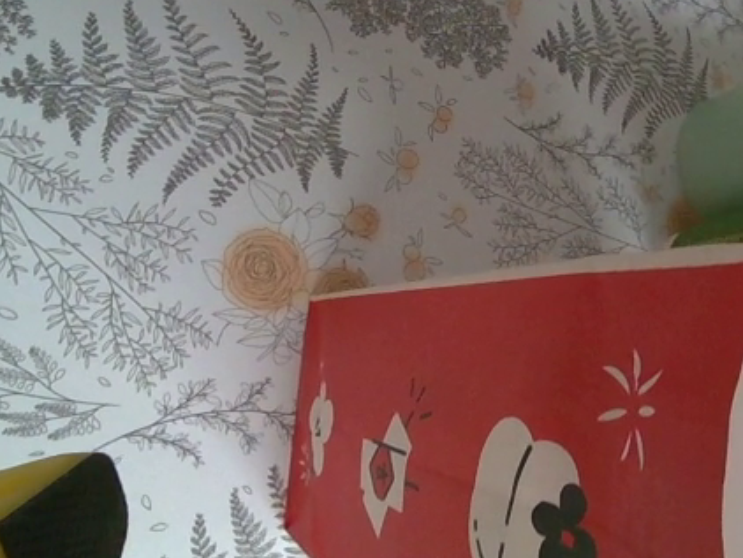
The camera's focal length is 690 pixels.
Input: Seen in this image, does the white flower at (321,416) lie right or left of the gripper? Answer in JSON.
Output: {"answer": "left"}
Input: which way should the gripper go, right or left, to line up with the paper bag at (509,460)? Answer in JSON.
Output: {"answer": "right"}
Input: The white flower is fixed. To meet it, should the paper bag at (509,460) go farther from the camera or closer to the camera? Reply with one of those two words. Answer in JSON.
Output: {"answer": "farther"}
